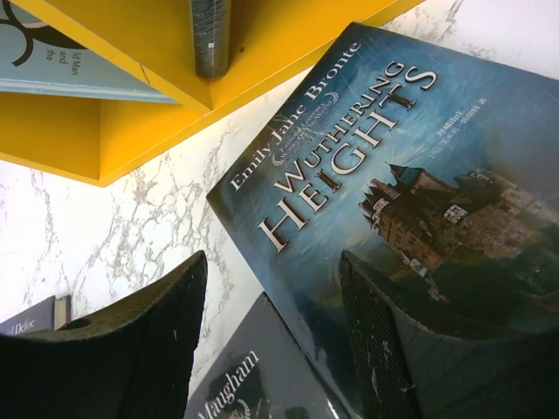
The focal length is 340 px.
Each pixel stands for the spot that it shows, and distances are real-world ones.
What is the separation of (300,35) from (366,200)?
5.93 inches

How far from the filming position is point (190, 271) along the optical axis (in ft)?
0.387

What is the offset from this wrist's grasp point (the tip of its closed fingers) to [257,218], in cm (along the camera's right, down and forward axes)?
(-1.0, -1.6, 4.3)

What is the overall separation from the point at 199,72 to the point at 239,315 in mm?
187

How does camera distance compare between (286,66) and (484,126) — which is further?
(286,66)

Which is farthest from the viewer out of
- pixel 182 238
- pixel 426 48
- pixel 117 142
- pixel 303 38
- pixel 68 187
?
pixel 68 187

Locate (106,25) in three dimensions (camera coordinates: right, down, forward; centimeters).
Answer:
(-10.3, -11.1, 20.3)

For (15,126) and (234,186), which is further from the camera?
(15,126)

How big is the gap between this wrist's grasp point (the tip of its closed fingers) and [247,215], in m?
0.054

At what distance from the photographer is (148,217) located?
31.1cm

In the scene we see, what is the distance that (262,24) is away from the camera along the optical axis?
0.874 ft

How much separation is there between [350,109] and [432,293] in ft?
0.335

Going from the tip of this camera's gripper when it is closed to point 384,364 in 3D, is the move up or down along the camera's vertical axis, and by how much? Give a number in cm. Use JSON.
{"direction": "down", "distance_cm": 2.0}

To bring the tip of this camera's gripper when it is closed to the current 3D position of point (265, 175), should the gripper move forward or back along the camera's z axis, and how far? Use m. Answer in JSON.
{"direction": "forward", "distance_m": 0.051}

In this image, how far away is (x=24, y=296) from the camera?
40.6 cm

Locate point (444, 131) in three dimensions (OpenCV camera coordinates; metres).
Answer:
(0.072, -0.034, 0.147)

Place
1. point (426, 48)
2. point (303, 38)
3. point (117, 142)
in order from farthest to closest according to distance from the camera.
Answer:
point (117, 142) > point (303, 38) > point (426, 48)

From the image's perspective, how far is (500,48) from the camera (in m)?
0.182

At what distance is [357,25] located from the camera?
0.200 meters

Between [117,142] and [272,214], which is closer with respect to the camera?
[272,214]

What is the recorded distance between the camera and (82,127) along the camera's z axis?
0.345 metres

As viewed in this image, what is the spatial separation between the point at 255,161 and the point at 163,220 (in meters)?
0.131

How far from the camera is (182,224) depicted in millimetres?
285

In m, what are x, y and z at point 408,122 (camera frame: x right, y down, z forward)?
(0.061, -0.041, 0.158)

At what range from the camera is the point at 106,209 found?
0.350 meters

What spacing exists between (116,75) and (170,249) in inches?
5.62

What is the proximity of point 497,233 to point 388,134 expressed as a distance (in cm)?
6.6
